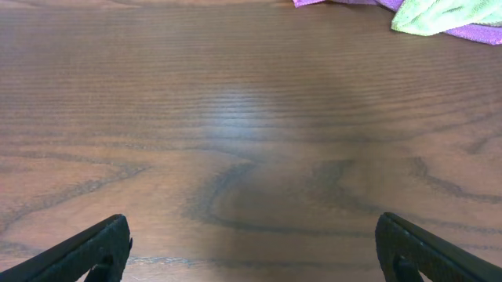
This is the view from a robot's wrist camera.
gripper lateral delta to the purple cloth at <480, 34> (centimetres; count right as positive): +23.6
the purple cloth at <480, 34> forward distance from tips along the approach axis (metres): 0.211
